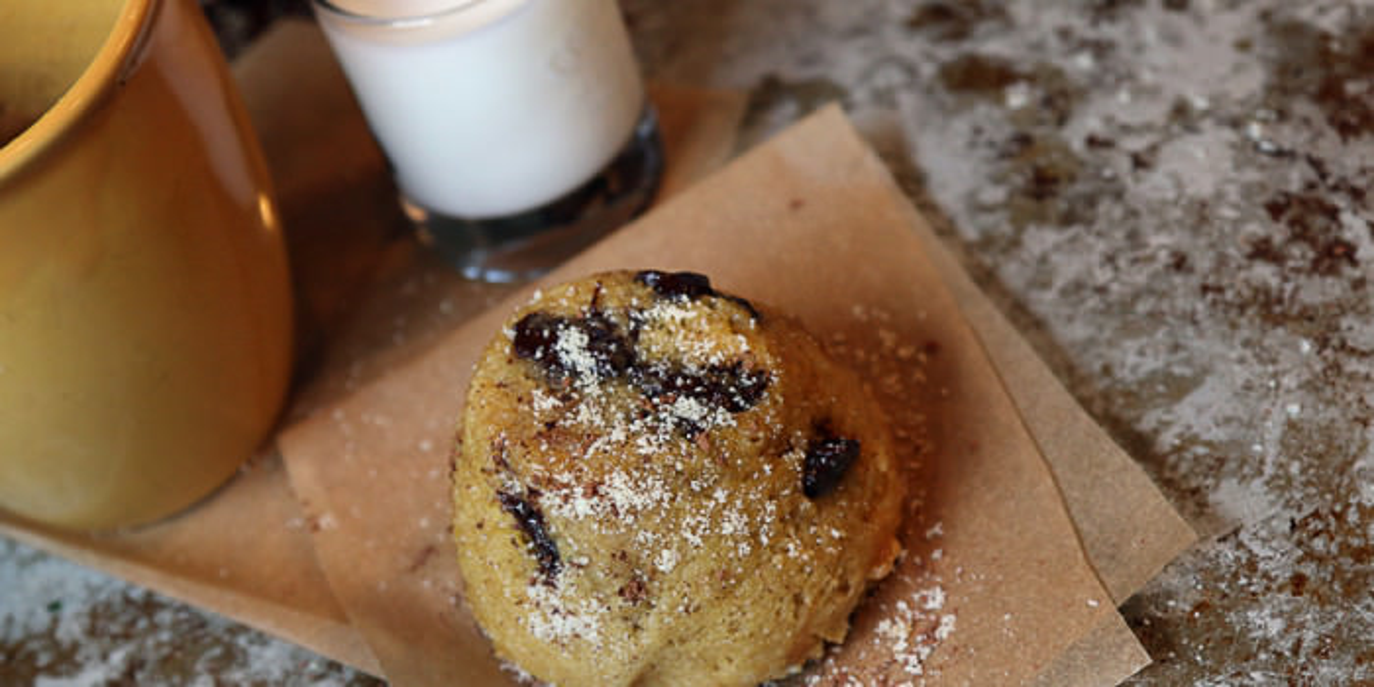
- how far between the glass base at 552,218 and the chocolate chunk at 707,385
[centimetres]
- 7.4 centimetres
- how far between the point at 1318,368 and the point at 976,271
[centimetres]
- 5.7 centimetres
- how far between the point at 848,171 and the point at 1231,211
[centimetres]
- 6.4 centimetres
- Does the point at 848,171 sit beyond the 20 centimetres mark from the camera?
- yep
